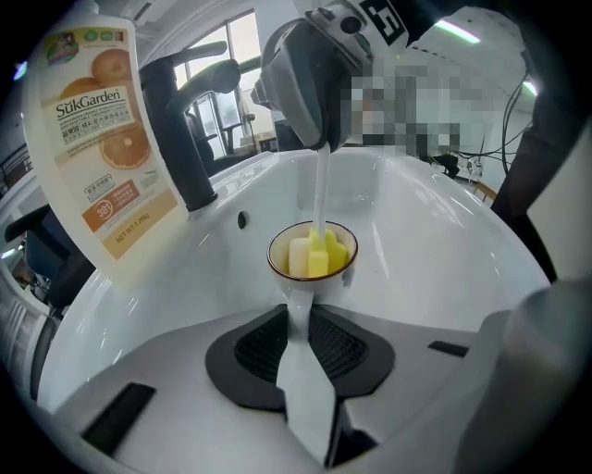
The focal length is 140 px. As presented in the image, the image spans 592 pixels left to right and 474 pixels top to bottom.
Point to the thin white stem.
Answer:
(320, 180)

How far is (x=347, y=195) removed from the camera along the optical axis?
1.126 feet

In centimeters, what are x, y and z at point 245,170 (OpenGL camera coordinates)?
(-10.1, 12.4, -24.5)

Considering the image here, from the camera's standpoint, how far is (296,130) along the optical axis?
9.1 cm

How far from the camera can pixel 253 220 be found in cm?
19.4

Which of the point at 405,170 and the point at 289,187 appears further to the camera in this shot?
the point at 289,187

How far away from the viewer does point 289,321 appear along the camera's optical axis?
9.3cm

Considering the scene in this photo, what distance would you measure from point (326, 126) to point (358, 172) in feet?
0.86

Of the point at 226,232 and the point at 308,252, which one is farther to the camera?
the point at 226,232

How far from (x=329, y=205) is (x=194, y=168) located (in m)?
0.30

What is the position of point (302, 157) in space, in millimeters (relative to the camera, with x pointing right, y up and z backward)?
(9, 192, -320)

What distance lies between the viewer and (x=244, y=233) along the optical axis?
17.6 centimetres

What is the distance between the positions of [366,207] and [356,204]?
0.092 ft

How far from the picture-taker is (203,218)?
0.13 m

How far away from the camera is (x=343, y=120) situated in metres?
0.10

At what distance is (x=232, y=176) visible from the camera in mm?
227

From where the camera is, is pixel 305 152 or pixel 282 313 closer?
pixel 282 313

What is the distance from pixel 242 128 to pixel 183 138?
4089 mm
